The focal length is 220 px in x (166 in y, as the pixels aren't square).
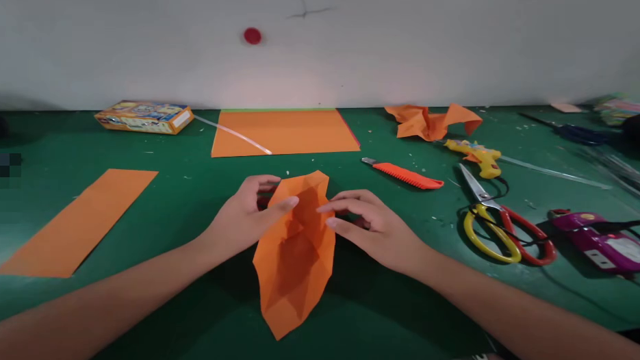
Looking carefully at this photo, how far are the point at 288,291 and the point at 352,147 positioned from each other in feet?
1.153

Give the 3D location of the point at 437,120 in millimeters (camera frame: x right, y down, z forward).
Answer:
(281, -190, 543)

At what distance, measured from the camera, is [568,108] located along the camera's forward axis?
69.2 centimetres

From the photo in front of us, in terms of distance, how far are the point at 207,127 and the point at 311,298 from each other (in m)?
0.464

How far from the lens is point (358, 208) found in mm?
263

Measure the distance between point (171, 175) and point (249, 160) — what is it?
13.6 cm

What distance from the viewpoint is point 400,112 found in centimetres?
57.9

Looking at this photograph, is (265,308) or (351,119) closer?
(265,308)

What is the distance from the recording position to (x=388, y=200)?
37.0 cm

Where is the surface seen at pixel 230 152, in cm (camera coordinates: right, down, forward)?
(-17.4, -7.1, 41.1)

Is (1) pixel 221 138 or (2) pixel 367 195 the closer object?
(2) pixel 367 195

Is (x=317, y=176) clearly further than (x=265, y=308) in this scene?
Yes

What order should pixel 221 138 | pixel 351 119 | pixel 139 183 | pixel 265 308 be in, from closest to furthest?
pixel 265 308 < pixel 139 183 < pixel 221 138 < pixel 351 119

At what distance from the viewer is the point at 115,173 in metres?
0.343

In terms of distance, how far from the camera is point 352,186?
15.01 inches

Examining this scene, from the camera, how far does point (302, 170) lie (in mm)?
399

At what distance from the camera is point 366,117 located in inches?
21.96

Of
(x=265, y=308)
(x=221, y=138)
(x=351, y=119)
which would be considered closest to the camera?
(x=265, y=308)

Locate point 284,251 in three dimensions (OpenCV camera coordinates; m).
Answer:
(-0.046, 0.122, 0.281)

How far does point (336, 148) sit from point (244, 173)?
0.199 meters

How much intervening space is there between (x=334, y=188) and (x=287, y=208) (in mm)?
136

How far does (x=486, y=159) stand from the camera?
0.446m

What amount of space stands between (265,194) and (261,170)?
3.67 inches
